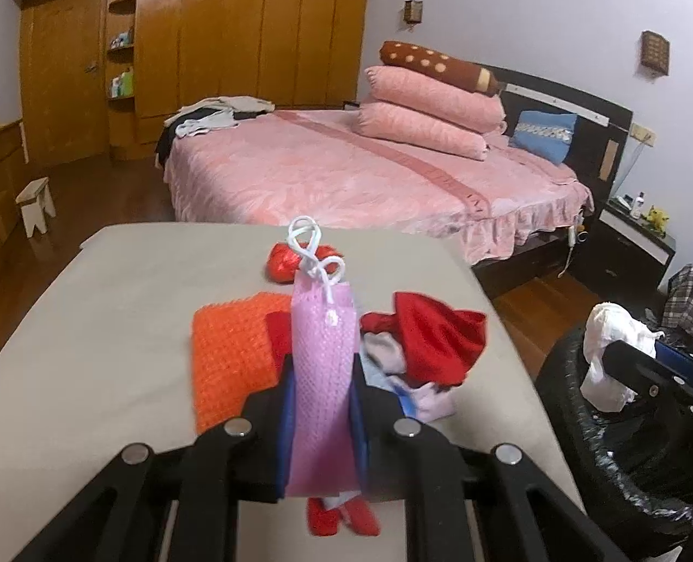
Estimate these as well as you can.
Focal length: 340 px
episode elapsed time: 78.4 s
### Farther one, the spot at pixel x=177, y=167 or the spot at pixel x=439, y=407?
The spot at pixel x=177, y=167.

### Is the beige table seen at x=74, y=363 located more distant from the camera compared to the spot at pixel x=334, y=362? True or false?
True.

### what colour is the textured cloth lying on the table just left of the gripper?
The textured cloth is orange.

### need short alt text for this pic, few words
Gripper holding pink pouch in bedroom

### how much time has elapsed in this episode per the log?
The elapsed time is 78.4 s.

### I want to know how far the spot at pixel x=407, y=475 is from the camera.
66 millimetres.

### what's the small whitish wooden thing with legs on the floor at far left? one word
Stool

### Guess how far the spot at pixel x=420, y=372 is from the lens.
249 millimetres.

